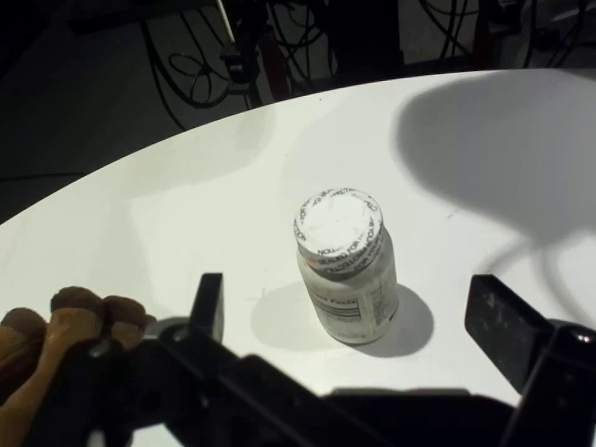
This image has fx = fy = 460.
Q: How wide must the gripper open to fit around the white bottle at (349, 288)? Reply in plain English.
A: For the white bottle at (349, 288), the width is 4 centimeters.
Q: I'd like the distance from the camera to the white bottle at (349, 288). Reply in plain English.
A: The distance from the camera to the white bottle at (349, 288) is 21 centimeters.
